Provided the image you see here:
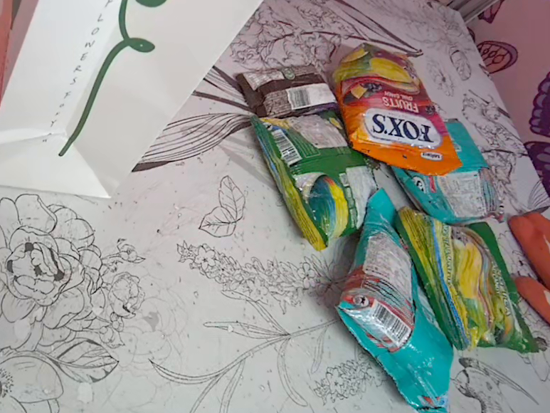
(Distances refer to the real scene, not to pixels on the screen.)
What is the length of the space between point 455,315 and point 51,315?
0.40 meters

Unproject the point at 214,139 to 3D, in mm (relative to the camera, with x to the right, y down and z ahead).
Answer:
(-60, -61, 470)

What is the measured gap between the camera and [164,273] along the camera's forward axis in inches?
14.67

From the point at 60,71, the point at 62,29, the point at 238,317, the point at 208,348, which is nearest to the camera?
the point at 62,29

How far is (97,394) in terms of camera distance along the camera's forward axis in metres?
0.30

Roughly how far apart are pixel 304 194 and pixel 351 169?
79mm

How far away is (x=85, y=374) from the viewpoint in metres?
0.30

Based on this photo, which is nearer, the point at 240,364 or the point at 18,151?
the point at 18,151

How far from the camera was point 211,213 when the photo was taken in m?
0.43

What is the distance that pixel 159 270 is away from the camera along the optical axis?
0.37 metres

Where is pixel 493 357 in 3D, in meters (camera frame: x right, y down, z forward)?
(0.210, 0.145, 0.606)

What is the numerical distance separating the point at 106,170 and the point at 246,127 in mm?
198

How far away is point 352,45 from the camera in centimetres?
69.9

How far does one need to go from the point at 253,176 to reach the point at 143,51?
0.24 metres

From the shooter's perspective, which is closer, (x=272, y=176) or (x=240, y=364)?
(x=240, y=364)

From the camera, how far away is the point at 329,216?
1.583 feet

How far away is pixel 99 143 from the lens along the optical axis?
0.31 m

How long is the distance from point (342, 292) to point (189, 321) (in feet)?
0.48

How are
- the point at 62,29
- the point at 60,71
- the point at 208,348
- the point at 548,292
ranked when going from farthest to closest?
1. the point at 548,292
2. the point at 208,348
3. the point at 60,71
4. the point at 62,29

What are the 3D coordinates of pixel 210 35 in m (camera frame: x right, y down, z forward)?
(-0.033, -0.082, 0.247)

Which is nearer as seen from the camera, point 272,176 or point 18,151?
point 18,151

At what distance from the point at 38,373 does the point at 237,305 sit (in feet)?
0.57

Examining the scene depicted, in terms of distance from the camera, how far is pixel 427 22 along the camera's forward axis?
86.5 centimetres
